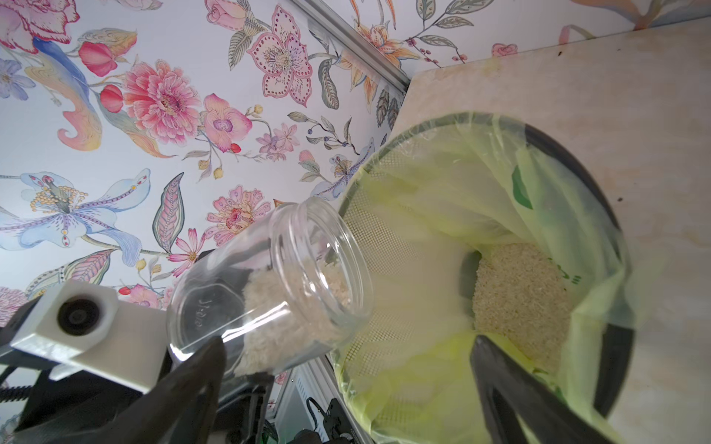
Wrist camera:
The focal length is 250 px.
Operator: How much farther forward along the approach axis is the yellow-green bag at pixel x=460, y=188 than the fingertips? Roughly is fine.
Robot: Roughly 7 inches.
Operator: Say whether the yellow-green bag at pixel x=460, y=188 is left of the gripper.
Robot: No.
